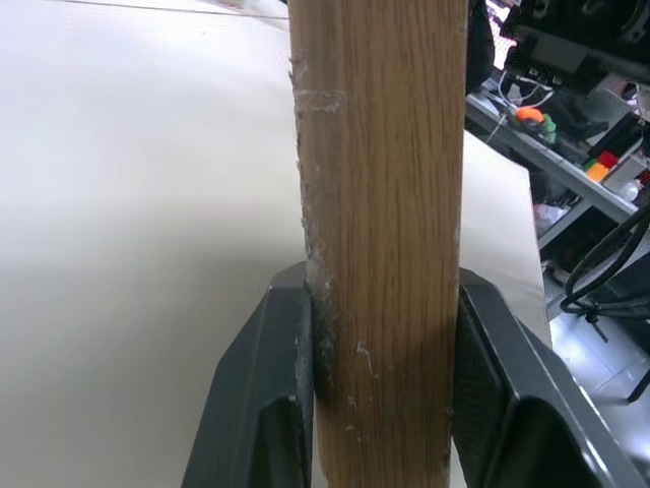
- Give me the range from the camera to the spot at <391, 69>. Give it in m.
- Approximately 0.064 m
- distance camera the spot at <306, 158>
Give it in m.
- Approximately 0.069 m
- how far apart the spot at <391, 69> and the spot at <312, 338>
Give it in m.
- Approximately 0.048 m
